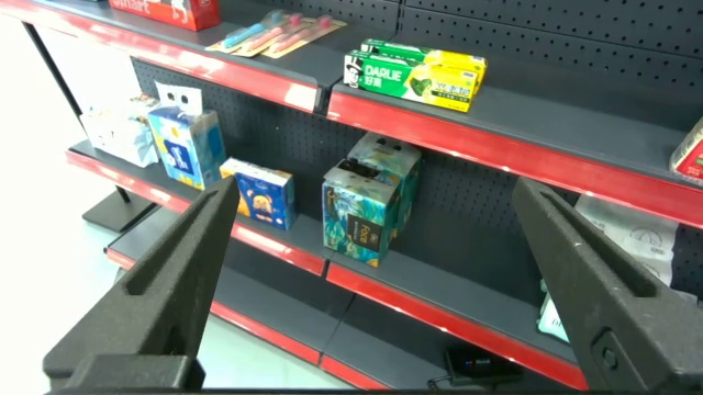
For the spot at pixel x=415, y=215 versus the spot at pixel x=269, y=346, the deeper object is the spot at pixel x=269, y=346.
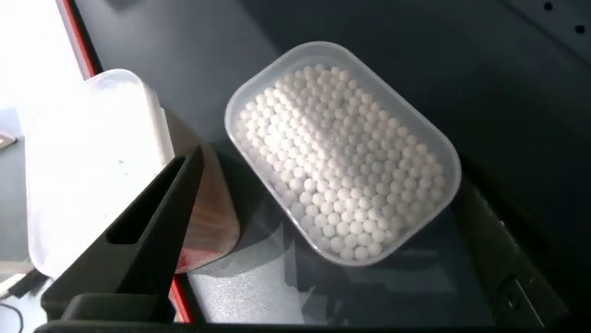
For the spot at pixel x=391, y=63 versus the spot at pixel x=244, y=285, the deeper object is the spot at pixel x=391, y=63.
